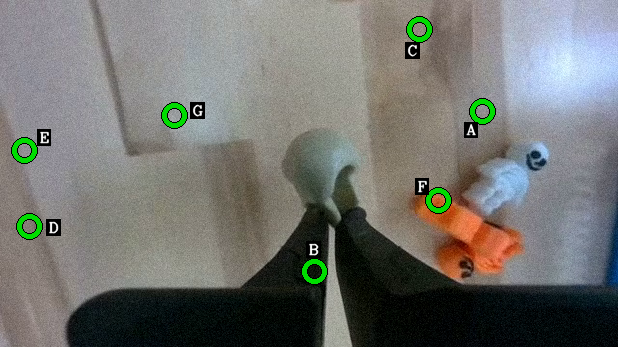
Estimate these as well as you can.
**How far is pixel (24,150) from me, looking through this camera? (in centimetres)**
Pixel (24,150) sits about 10 cm away.

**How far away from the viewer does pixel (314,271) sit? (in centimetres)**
Its depth is about 6 cm.

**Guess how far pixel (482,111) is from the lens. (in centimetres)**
13 cm or so.

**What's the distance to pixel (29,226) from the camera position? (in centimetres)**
That's 11 cm.

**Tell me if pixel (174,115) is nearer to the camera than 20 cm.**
yes

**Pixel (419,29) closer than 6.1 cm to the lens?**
no

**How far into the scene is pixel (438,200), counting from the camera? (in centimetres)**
Maybe 12 cm.

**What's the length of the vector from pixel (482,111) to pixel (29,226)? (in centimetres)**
That's roughly 17 cm.

